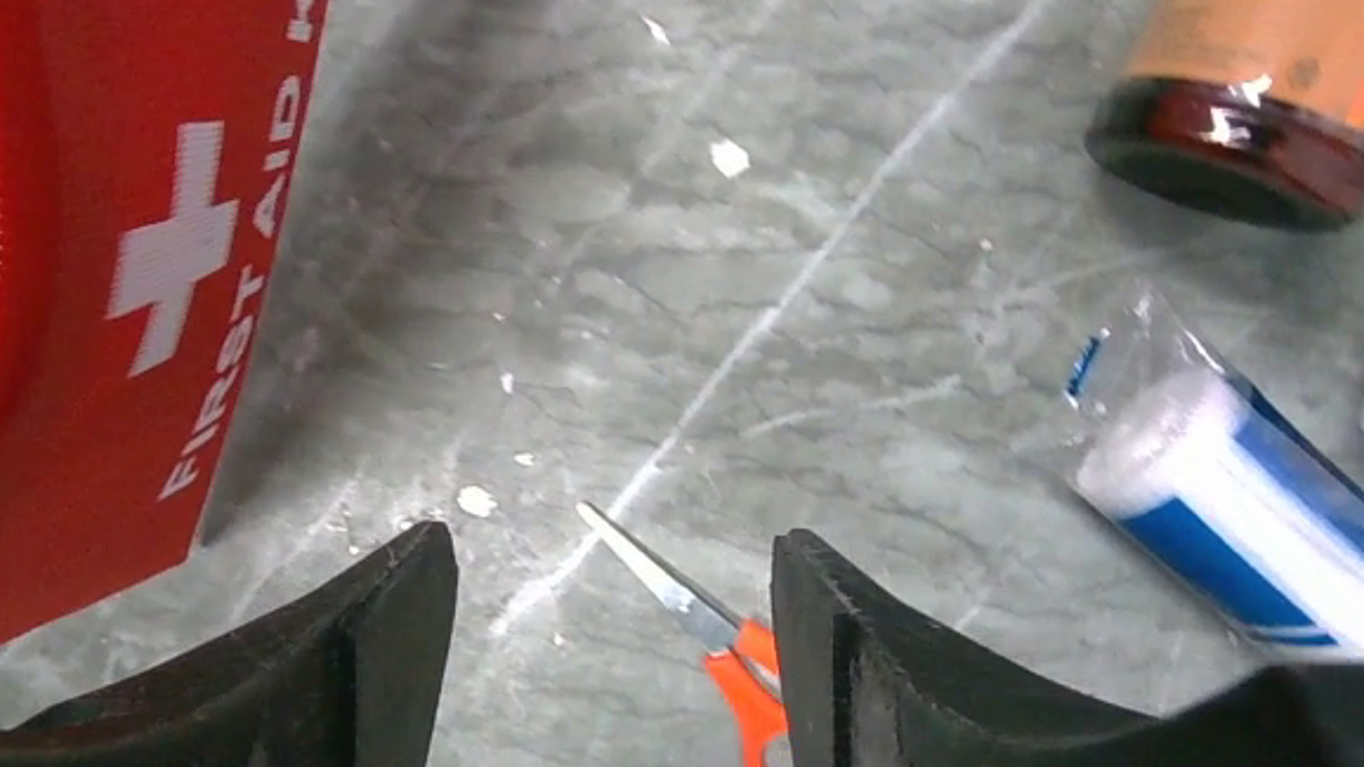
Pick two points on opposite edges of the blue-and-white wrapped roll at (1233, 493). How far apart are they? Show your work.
True size ~ 3.3 cm
Endpoints: (1163, 567), (1294, 431)
Size in the image = sqrt((1294 - 1163)**2 + (567 - 431)**2) = 189 px
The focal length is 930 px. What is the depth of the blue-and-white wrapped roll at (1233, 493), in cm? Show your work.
Distance = focal length * true size / size in the image = 930 * 3.3 / 189 = 16.2 cm
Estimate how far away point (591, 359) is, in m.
0.205
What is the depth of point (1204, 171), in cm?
15.1
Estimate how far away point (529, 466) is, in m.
0.212
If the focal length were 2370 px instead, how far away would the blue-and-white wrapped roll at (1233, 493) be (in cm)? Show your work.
Distance = focal length * true size / size in the image = 2370 * 3.3 / 189 = 41.4 cm
